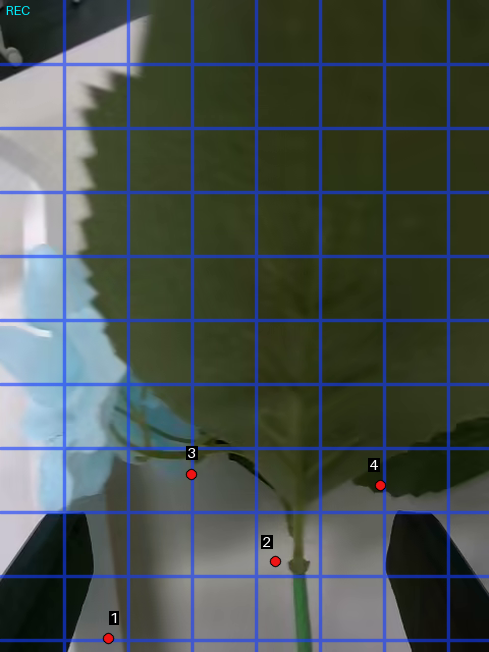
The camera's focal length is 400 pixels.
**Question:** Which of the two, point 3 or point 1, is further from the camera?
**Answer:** point 3

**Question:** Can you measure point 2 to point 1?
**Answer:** approx. 61mm

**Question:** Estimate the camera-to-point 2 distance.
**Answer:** approx. 149mm

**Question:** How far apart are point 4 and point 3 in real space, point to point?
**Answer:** approx. 76mm

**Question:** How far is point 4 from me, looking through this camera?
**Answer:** approx. 149mm

